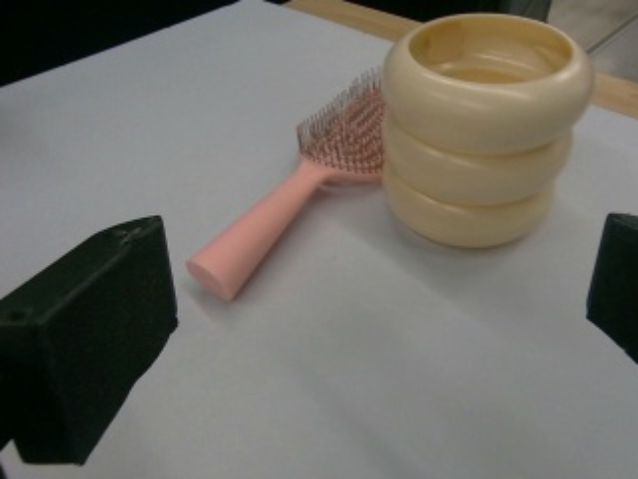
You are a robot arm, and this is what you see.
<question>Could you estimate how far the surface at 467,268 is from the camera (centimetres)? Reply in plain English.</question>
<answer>From the look of it, the surface at 467,268 is 23.8 cm from the camera.</answer>
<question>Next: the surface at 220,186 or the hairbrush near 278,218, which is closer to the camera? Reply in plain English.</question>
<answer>In this photo, of the surface at 220,186 and the hairbrush near 278,218, the one closer to the camera is the hairbrush near 278,218.</answer>
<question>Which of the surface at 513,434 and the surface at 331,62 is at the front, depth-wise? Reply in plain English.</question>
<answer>Of the surface at 513,434 and the surface at 331,62, nearest the camera position is the surface at 513,434.</answer>
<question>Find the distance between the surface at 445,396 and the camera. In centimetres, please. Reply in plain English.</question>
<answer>From the viewpoint of this photo, the surface at 445,396 is 19.1 cm away.</answer>
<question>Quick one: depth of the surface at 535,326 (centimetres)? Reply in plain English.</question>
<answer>From the look of it, the surface at 535,326 is 20.9 cm from the camera.</answer>
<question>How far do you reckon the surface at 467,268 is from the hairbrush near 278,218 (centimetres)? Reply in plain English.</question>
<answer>The distance separating the surface at 467,268 and the hairbrush near 278,218 is roughly 11.1 cm.</answer>
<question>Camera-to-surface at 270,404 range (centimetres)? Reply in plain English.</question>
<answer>Seen from the camera, the surface at 270,404 lies at a depth of 19.9 cm.</answer>
